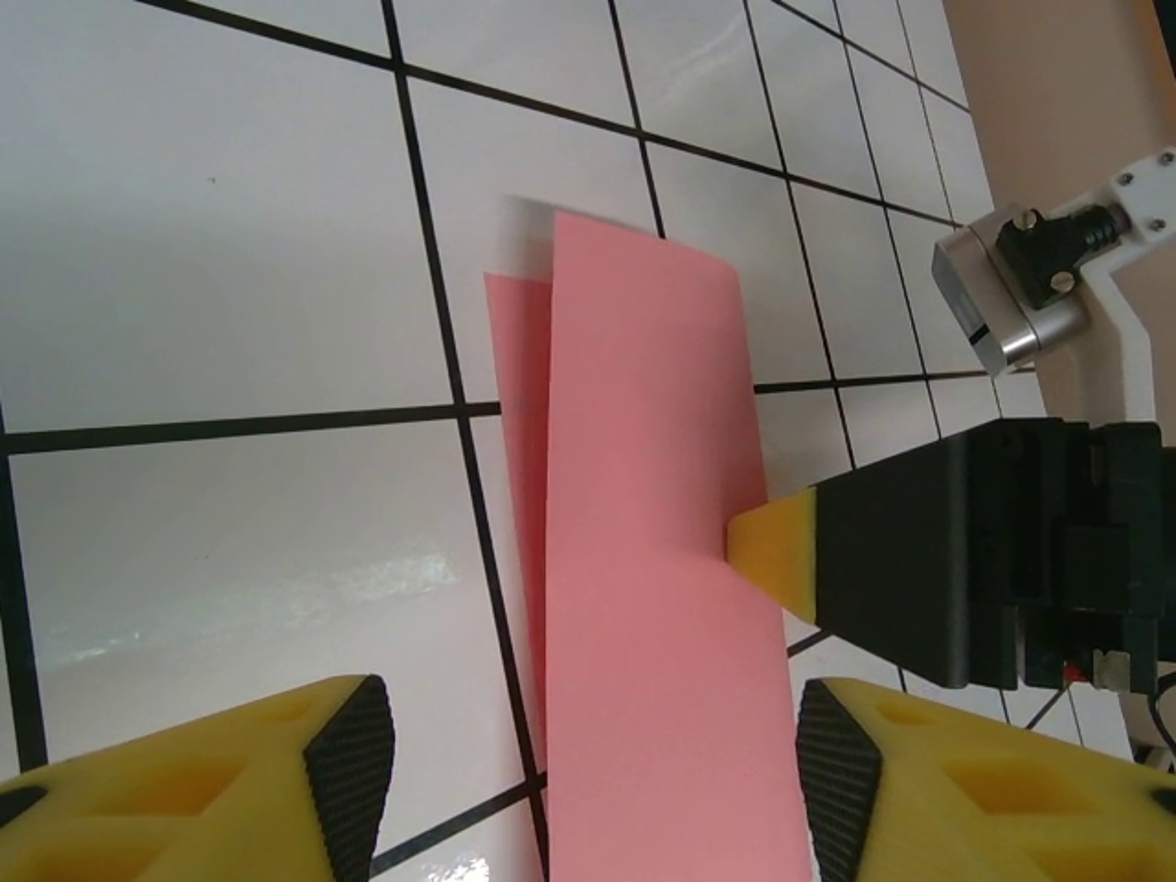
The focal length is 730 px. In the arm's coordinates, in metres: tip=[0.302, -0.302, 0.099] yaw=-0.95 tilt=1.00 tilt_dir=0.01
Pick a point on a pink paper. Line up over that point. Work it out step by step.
Pink paper: at (671, 761)
Going straight down, the gripper lands at: (317, 690)
Gap right in the picture ≈ 0.109 m
Gap up in the picture ≈ -0.021 m
Picture right, in the arm's axes = (cos(yaw), sin(yaw)) = (cos(-0.95), sin(-0.95)) = (0.582, -0.813)
Picture up, in the arm's axes = (-sin(yaw), cos(yaw)) = (0.813, 0.582)
Move = gap right × picture right + gap up × picture up = 0.109 × (0.582, -0.813) + (-0.021) × (0.813, 0.582) = (0.046, -0.101) m
New position = tip + move = (0.302, -0.302) + (0.046, -0.101) = (0.348, -0.403) m
Distance to move = √(0.046² + (-0.101)²) = 0.111 m
Lined up before the move (within 0.02 m)? 0.111 ≥ 0.02, so no
